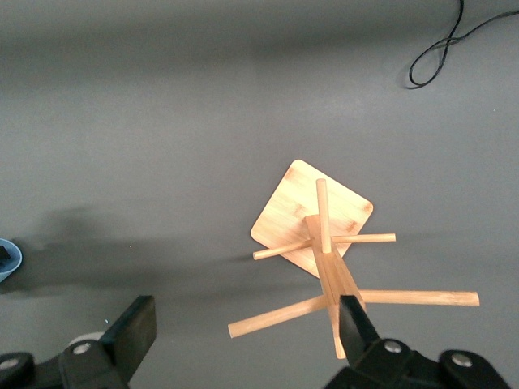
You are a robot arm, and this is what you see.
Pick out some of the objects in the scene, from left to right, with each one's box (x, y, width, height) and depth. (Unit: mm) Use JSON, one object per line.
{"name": "light blue cup", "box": [0, 238, 22, 45], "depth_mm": 574}
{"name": "wooden mug rack", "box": [228, 160, 251, 199], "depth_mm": 514}
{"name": "black cable", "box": [408, 0, 111, 89], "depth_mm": 514}

